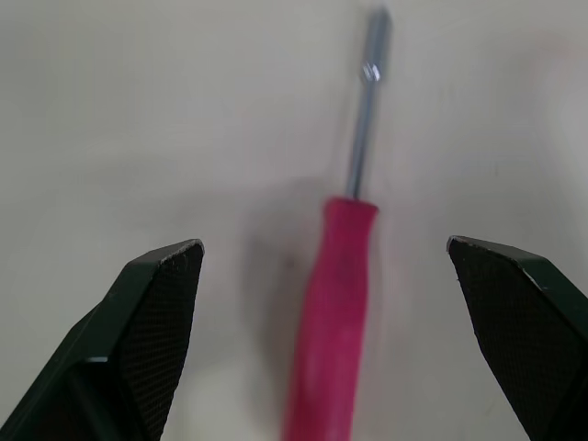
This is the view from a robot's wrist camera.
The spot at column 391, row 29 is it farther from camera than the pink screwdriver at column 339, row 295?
yep

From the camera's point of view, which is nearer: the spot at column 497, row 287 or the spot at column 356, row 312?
spot at column 497, row 287

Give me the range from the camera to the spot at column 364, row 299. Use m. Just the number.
0.122

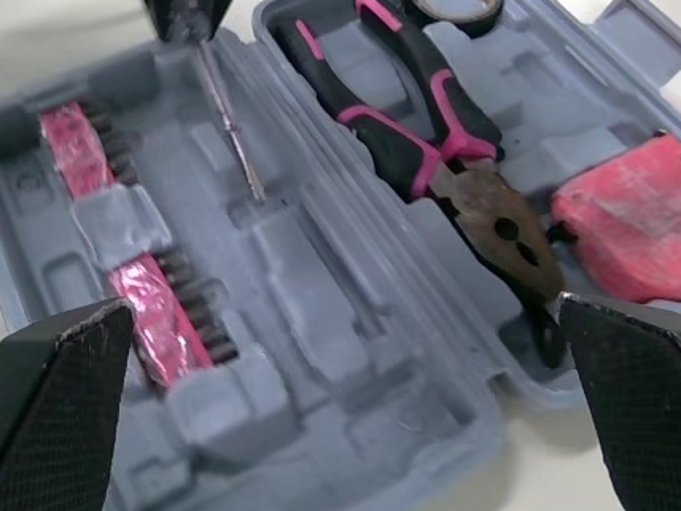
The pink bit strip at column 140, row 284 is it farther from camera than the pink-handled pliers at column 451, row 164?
nope

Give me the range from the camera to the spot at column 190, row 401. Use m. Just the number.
0.181

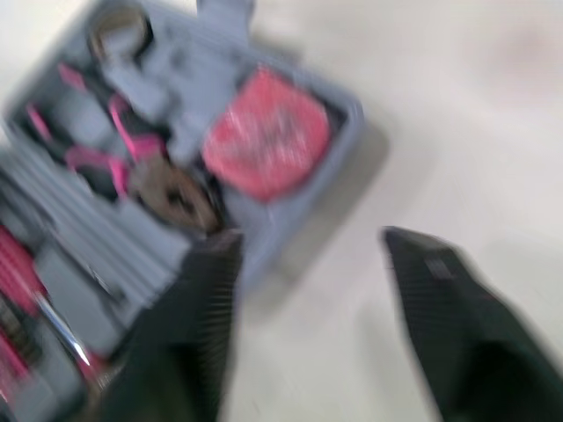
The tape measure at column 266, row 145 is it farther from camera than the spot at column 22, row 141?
nope

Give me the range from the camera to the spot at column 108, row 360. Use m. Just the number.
0.161

